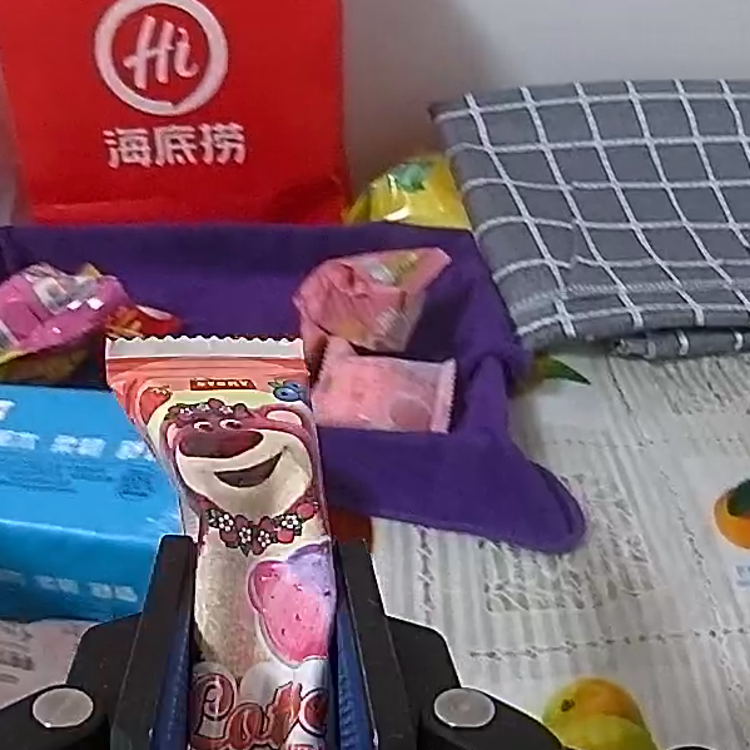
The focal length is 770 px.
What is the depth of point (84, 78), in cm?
47.1
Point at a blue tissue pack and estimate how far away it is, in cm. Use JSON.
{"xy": [35, 503], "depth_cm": 27.6}
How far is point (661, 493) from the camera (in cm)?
33.2
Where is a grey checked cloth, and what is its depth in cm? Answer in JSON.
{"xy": [661, 220], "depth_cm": 46.6}
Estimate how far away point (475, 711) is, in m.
0.076
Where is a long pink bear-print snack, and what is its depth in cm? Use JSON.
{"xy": [286, 587], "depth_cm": 10.4}
